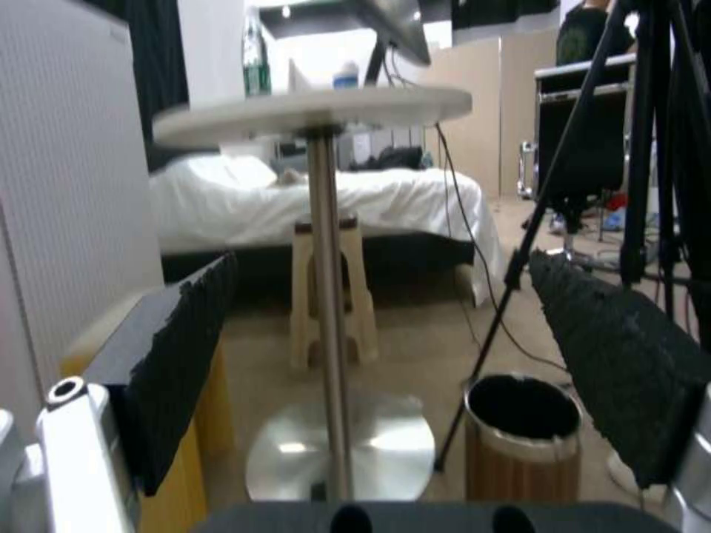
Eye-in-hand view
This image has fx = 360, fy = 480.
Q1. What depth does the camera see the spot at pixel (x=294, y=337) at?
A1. 5.2 feet

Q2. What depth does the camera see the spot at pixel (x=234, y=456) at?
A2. 3.6 feet

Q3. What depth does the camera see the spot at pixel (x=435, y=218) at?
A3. 6.4 feet

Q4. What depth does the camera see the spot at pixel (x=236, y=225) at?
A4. 6.8 feet

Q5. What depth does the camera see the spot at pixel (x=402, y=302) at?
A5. 6.9 feet

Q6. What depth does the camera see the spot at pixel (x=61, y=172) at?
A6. 3.1 feet

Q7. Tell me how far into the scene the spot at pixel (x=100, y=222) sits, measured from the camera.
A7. 3.5 feet

